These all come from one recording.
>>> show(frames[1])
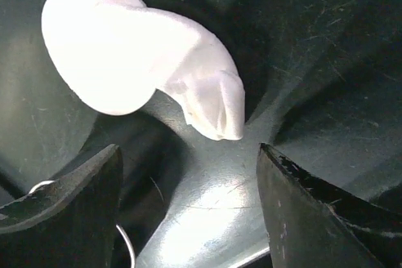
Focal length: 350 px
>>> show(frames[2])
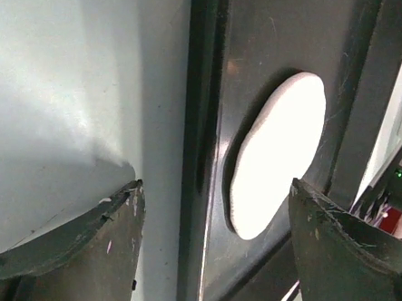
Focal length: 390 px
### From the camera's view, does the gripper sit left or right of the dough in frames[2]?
left

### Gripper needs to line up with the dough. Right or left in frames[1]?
left

